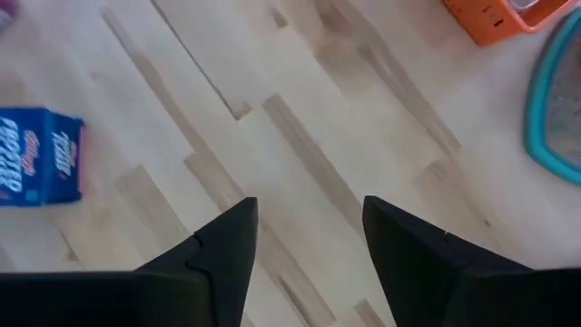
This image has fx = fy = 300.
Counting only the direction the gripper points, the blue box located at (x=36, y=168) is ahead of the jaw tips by 4 inches.
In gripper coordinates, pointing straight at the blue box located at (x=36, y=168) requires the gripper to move down.
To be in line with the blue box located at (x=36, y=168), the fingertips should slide 8 inches left.
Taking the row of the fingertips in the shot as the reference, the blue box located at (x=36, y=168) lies above it.
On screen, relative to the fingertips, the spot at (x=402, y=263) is lower.
